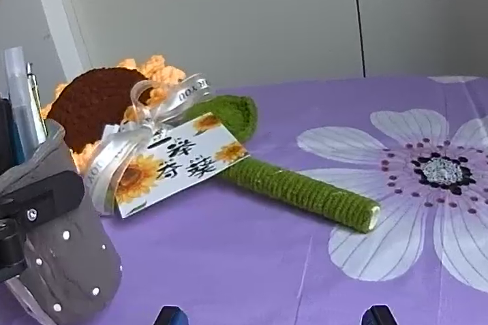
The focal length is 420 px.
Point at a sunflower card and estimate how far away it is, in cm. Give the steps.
Position in the image: (187, 154)
Endpoints: (116, 187), (230, 133)
Apparent size = √((230 − 116)² + (187 − 133)²) = 126 px
Real size ≈ 10.3 cm
Distance = focal length × real size / apparent size = 420 × 10.3 / 126 = 34.3 cm
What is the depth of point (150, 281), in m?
0.27
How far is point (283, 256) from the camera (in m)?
0.27
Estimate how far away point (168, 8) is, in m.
0.66
